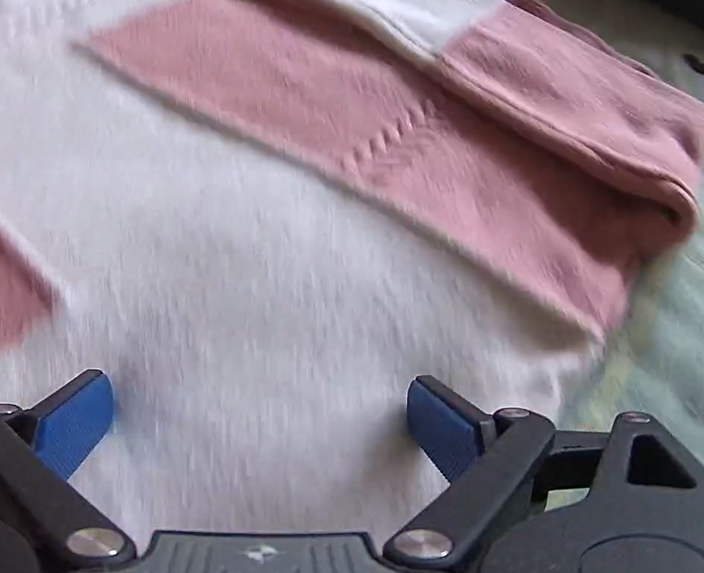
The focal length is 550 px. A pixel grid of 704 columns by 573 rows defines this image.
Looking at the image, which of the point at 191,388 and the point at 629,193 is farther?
the point at 629,193

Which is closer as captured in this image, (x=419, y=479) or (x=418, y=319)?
(x=419, y=479)

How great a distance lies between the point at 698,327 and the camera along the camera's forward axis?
20.7 centimetres

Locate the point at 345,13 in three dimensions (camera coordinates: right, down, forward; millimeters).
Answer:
(0, -150, 282)

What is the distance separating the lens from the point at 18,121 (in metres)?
0.206

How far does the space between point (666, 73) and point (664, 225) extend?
9.34 inches

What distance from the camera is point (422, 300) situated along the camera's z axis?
181 millimetres

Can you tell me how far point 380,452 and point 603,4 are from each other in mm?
483

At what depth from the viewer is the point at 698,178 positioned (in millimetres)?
252

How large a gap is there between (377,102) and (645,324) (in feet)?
0.499

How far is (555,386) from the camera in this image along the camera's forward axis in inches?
6.54

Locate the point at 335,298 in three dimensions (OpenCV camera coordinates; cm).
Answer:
(-0.5, 0.4, 17.7)

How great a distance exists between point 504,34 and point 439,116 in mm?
92

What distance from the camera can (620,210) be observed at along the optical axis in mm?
219

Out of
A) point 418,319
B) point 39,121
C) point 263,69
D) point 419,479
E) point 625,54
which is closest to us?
point 419,479

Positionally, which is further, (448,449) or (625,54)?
(625,54)

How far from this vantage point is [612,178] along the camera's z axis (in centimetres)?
21.9

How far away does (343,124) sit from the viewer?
0.765 ft

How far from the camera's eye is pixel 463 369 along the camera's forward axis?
6.61 inches

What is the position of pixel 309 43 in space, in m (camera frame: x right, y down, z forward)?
(-0.019, -0.127, 0.272)

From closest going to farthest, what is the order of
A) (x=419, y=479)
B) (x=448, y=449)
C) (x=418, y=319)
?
1. (x=448, y=449)
2. (x=419, y=479)
3. (x=418, y=319)

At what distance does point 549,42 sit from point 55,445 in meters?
0.325

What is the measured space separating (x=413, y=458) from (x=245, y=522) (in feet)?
0.161
